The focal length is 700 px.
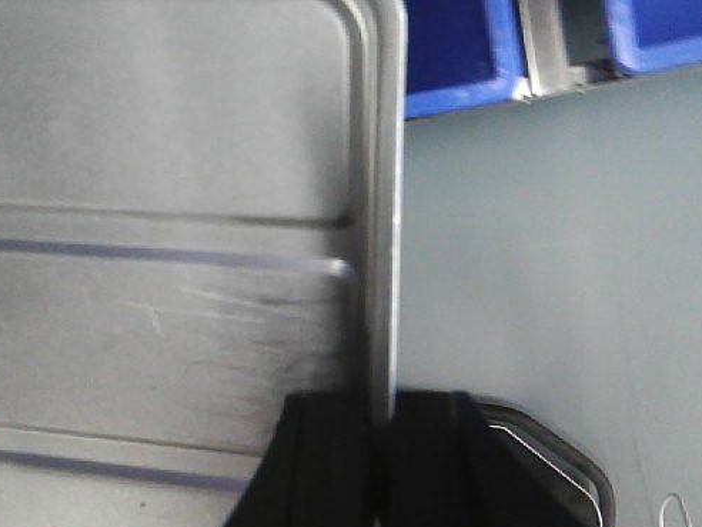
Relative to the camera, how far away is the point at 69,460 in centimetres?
15.6

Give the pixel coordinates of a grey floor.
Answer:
(598, 246)

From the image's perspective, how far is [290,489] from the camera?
0.087 meters

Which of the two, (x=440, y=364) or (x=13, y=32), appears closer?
(x=13, y=32)

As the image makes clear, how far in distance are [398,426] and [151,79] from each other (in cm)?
7.7

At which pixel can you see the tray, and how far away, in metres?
(127, 217), 0.139 metres

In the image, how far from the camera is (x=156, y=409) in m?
0.148

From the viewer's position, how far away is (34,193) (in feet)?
0.464

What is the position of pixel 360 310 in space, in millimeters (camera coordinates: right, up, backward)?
(2, -8, -127)

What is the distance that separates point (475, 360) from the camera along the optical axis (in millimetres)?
908

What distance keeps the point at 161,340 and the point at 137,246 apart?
0.020m

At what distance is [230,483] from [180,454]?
1.2 centimetres

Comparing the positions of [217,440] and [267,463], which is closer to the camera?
[267,463]

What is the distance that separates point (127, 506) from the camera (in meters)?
0.156

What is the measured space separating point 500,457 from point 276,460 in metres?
0.029

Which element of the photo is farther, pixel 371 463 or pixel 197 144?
pixel 197 144

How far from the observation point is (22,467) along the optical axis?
15.9 cm

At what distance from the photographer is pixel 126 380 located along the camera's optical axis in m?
0.148

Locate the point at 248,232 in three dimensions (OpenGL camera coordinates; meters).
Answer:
(-0.019, 0.006, -0.134)
